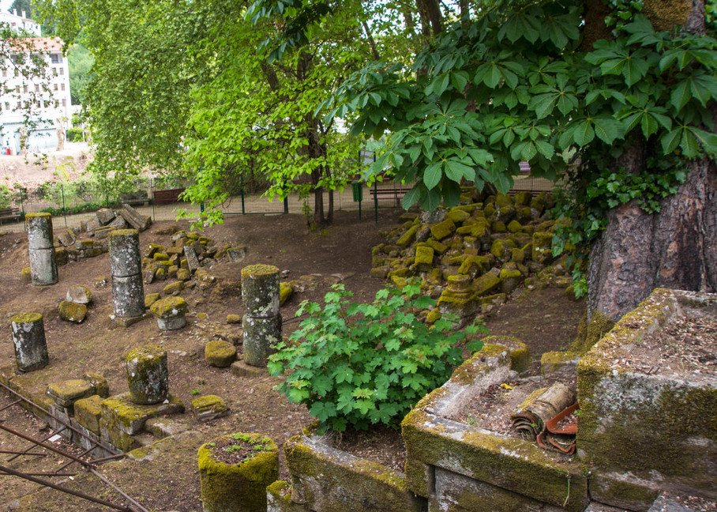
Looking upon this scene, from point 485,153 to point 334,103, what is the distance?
1.68 m

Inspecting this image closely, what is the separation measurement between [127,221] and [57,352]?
7.24 metres

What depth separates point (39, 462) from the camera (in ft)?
26.3

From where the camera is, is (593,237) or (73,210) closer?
(593,237)

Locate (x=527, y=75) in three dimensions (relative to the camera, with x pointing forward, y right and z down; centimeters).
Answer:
(518, 149, -159)

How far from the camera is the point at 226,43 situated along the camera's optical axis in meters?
12.2

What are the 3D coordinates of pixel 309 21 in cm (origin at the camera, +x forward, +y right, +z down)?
(739, -61, -295)

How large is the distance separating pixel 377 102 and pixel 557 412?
9.51 ft

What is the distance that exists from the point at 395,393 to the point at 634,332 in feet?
6.30

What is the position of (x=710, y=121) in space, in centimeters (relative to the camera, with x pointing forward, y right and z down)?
(487, 292, -112)

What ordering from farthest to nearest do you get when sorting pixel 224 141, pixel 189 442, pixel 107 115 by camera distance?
pixel 107 115 > pixel 224 141 > pixel 189 442

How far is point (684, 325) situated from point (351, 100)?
328 cm

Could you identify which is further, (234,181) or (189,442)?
(234,181)

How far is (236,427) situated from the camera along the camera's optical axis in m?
7.61

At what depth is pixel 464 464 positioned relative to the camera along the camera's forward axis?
3.62 m

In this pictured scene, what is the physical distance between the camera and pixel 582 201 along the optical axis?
6.11m

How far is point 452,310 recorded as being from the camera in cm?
1023

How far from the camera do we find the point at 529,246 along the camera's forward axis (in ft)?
37.2

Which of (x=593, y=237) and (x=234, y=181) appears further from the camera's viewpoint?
(x=234, y=181)

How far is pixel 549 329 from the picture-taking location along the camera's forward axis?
346 inches

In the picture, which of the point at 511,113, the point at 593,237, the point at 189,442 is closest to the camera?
the point at 511,113

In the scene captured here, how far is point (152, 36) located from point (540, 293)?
10717 mm

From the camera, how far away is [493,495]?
357 centimetres
